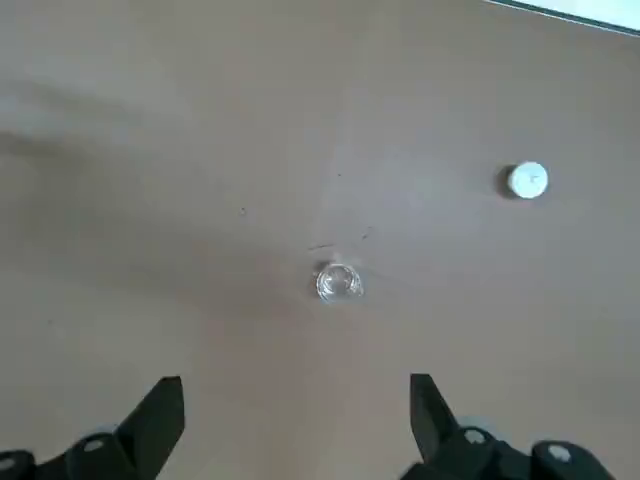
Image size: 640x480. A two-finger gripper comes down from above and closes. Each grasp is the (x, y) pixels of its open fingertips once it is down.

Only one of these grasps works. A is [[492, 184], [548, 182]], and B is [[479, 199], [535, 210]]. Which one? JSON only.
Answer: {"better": "A", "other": "slips"}

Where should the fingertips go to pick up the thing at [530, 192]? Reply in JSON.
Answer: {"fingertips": [[516, 159], [523, 205]]}

